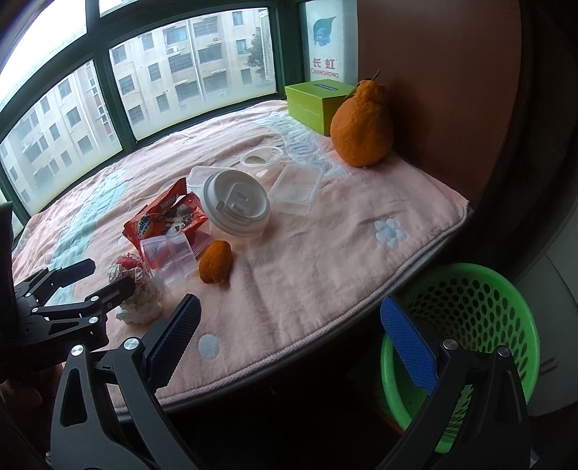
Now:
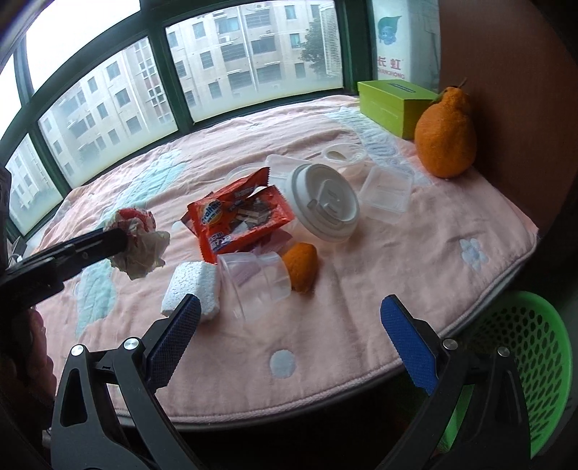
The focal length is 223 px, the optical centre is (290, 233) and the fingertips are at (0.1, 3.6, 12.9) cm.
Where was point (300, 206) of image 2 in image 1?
[210, 209]
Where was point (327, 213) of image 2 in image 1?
[234, 212]
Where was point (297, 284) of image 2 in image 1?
[214, 277]
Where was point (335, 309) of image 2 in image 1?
[247, 295]
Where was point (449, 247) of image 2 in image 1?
[361, 229]
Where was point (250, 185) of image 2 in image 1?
[172, 196]
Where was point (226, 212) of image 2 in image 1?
[156, 223]
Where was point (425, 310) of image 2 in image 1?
[335, 288]
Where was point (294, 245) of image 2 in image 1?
[211, 243]
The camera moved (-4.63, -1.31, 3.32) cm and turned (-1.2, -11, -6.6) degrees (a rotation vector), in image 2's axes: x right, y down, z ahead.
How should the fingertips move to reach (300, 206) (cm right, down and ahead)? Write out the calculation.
Match in image 1: (210, 209)
Lens distortion: too large to triangulate
Depth ≈ 20.7 cm
Right of the camera = (x - centre x) * depth / focal length = (300 - 290) * 20.7 / 223 = 0.9 cm
Down from the camera = (y - centre y) * depth / focal length = (206 - 233) * 20.7 / 223 = -2.5 cm
From the fingertips = (right, down, depth) - fingertips = (0.9, -2.5, 20.7) - (0.1, 3.6, 12.9) = (0.8, -6.1, 7.8) cm
Between the fingers? no
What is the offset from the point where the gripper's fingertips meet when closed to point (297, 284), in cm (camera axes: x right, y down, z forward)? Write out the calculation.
Match in image 1: (214, 277)
Lens distortion: too large to triangulate
Depth ≈ 19.8 cm
Right of the camera = (x - centre x) * depth / focal length = (297 - 290) * 19.8 / 223 = 0.6 cm
Down from the camera = (y - centre y) * depth / focal length = (284 - 233) * 19.8 / 223 = 4.5 cm
From the fingertips = (right, down, depth) - fingertips = (0.6, 4.5, 19.8) - (0.1, 3.6, 12.9) = (0.5, 0.9, 6.9) cm
Between the fingers? no
